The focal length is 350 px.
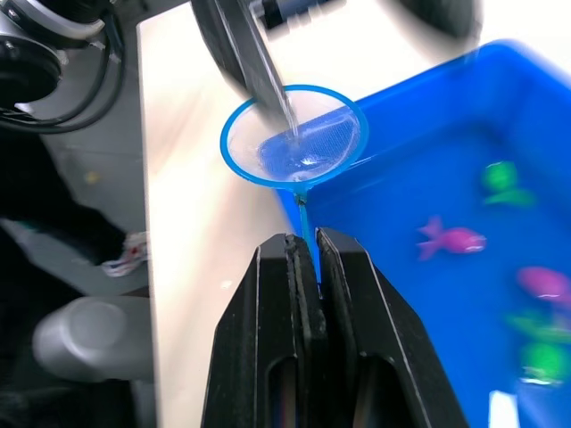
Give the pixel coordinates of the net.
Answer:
[294, 136]

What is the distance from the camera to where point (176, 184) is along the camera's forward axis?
367 millimetres

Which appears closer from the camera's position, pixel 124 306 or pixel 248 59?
pixel 248 59

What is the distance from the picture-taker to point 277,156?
0.168 meters

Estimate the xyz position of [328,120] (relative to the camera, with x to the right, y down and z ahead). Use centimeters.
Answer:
(2.1, -4.4, 17.2)

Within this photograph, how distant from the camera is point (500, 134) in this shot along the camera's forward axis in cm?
25.9

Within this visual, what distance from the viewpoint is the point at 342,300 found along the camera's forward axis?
6.5 cm

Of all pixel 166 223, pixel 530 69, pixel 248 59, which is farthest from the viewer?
pixel 166 223

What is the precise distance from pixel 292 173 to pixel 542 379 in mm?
180

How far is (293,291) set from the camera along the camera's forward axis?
6.7 centimetres

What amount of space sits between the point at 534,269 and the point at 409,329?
0.678 ft

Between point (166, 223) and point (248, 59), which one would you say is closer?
point (248, 59)

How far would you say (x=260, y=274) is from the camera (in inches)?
2.76

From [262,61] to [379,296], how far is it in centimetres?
11.2

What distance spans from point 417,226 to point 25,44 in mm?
309

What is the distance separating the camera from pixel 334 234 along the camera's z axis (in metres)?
0.087

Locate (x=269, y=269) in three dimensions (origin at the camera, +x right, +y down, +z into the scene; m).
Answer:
(-0.003, 0.012, 0.071)

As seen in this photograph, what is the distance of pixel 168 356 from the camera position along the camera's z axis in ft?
0.875
